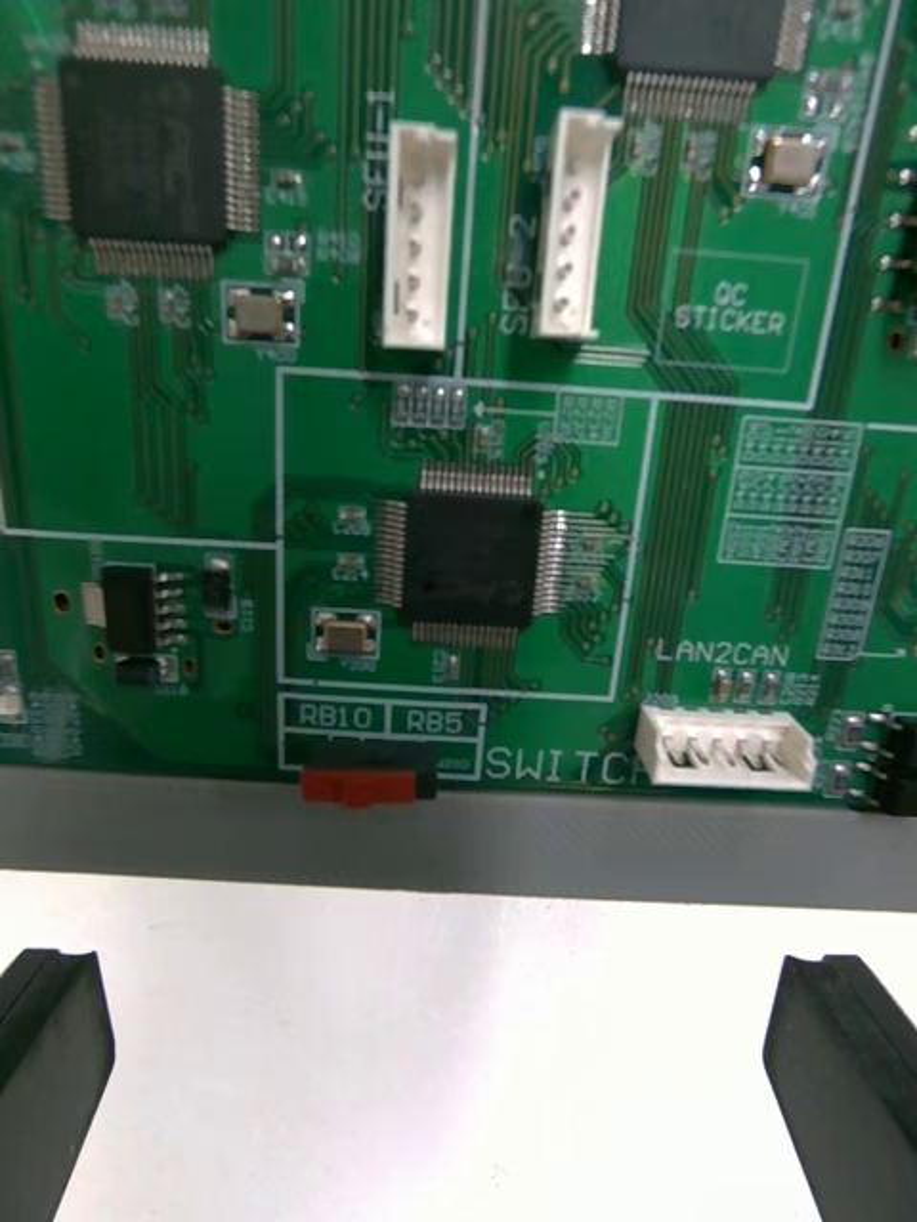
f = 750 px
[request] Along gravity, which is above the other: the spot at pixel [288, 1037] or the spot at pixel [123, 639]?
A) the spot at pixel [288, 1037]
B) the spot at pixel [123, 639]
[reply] B) the spot at pixel [123, 639]
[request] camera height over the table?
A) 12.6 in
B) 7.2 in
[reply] B) 7.2 in
